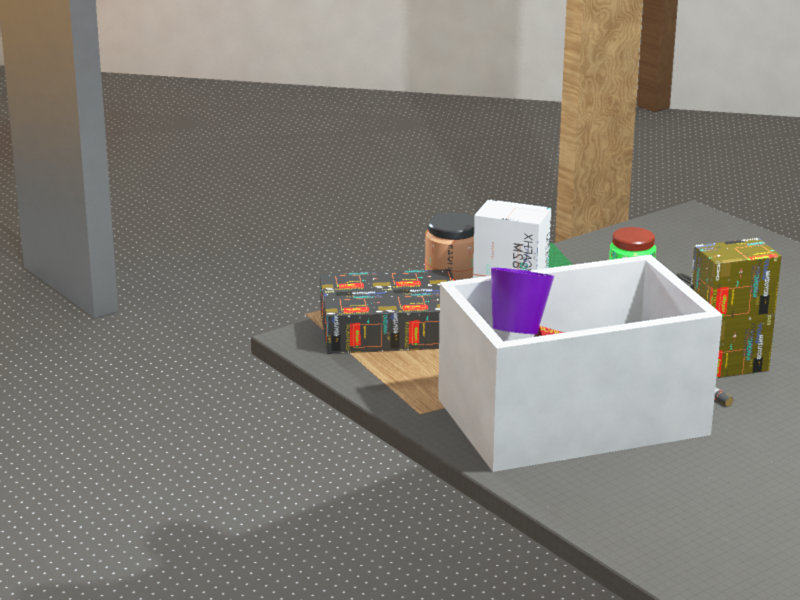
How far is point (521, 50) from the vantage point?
223.13 inches

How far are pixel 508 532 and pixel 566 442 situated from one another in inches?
47.31

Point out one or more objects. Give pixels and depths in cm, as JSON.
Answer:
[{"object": "box", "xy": [740, 300], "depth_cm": 224.4}]

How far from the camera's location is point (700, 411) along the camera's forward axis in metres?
2.121

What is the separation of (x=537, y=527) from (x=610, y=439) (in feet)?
0.640

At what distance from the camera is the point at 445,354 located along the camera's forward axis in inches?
85.57

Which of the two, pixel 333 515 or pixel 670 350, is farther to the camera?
pixel 333 515

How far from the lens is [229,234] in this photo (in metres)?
4.615

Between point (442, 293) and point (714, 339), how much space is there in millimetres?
350

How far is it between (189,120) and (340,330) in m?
3.297

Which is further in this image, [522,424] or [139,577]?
[139,577]

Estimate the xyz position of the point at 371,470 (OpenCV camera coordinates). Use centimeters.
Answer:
(-5.9, 35.3, 345.5)

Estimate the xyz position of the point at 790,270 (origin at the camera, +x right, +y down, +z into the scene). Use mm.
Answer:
(614, -46, 2624)

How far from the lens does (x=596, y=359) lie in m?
2.037

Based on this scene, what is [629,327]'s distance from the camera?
2.037 m

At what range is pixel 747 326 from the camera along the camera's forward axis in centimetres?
226.5

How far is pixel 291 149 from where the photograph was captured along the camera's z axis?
525.6 centimetres

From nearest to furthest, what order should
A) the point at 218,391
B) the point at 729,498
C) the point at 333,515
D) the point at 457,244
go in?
the point at 729,498
the point at 457,244
the point at 333,515
the point at 218,391
